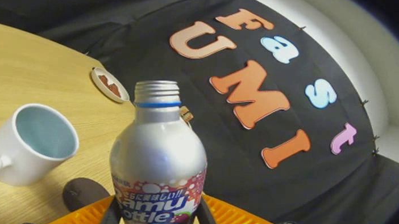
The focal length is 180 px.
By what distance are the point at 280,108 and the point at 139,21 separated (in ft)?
3.394

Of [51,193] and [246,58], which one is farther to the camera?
[246,58]

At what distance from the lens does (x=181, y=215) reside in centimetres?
11.0

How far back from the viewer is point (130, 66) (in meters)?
0.992

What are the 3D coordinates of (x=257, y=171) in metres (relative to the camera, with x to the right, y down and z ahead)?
(0.307, 0.325, 0.839)

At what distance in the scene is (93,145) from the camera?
0.349 m

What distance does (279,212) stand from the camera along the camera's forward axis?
775 mm

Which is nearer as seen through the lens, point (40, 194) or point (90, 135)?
point (40, 194)

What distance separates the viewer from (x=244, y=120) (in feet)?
2.917

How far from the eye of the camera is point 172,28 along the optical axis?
1.030 metres

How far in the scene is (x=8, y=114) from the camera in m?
0.149

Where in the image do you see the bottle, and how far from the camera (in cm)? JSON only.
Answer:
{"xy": [157, 172], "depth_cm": 9.7}

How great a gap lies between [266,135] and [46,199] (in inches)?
35.71

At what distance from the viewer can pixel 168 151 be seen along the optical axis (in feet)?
0.334

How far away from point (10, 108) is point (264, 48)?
113.6 centimetres

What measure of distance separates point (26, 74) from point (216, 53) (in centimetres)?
89.8

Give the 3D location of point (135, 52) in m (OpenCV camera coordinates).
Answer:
(-0.364, -0.425, 1.009)

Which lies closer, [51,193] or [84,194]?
[51,193]
